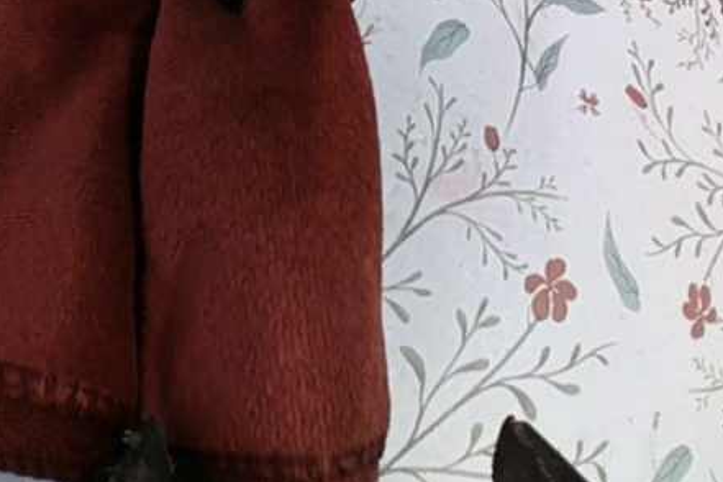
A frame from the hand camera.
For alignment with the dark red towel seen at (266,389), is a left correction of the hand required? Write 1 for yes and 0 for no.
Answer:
1
